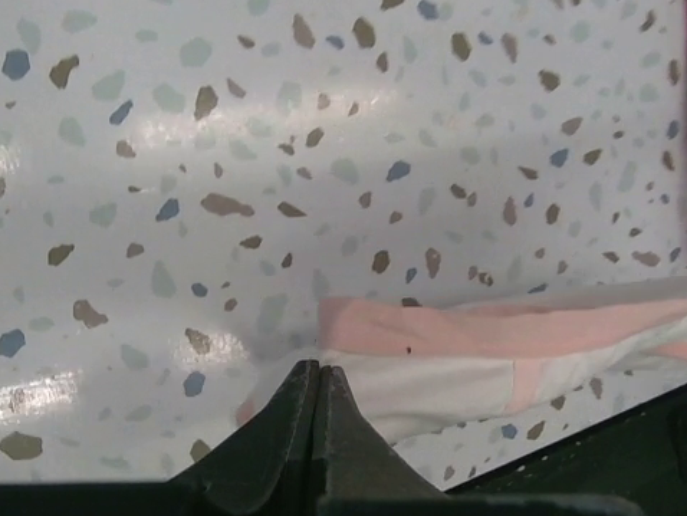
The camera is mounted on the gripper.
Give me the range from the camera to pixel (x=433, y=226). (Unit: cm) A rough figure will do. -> 38 cm.
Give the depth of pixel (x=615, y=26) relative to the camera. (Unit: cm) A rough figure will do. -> 43 cm.
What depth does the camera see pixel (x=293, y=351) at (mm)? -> 354 mm.
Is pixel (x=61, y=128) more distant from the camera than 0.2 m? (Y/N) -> Y.
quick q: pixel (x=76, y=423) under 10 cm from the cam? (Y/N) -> N.
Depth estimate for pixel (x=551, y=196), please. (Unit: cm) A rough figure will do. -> 42 cm.
